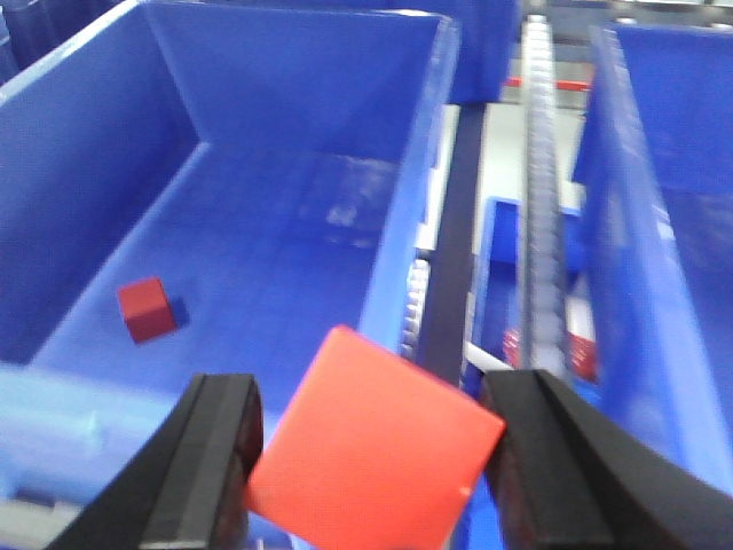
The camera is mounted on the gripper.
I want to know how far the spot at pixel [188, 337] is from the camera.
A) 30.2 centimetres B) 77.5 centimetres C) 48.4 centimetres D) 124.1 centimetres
C
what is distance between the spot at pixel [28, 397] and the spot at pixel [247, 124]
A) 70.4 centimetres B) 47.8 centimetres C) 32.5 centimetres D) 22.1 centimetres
B
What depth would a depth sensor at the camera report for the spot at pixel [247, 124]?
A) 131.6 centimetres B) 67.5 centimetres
B
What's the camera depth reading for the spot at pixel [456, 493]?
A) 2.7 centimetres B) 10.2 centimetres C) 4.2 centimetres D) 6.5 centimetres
B
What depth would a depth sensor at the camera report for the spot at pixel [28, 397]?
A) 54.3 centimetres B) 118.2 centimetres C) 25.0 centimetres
C
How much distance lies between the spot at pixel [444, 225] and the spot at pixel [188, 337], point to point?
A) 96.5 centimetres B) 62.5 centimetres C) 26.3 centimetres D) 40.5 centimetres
C
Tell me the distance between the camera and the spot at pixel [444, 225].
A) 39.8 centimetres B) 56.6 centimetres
B
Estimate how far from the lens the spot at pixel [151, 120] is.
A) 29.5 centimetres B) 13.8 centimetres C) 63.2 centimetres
C
